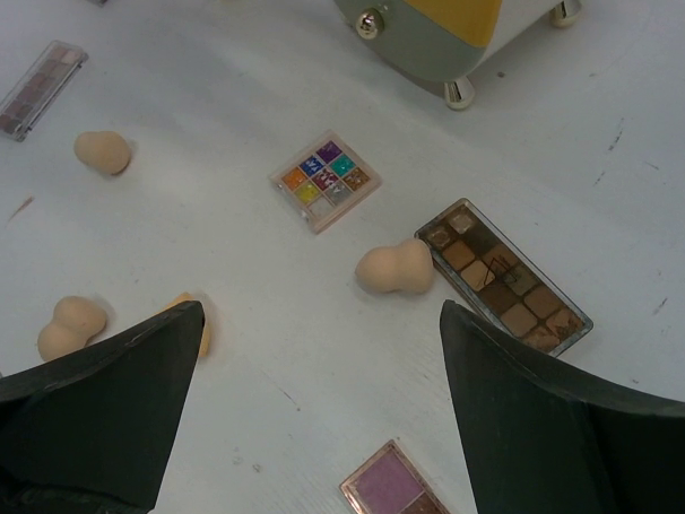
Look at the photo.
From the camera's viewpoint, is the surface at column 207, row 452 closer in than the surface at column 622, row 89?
Yep
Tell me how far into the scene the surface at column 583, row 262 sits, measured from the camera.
~32 cm
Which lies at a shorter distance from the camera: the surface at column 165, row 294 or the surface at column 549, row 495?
The surface at column 549, row 495
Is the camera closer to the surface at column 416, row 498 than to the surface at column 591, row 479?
Nope
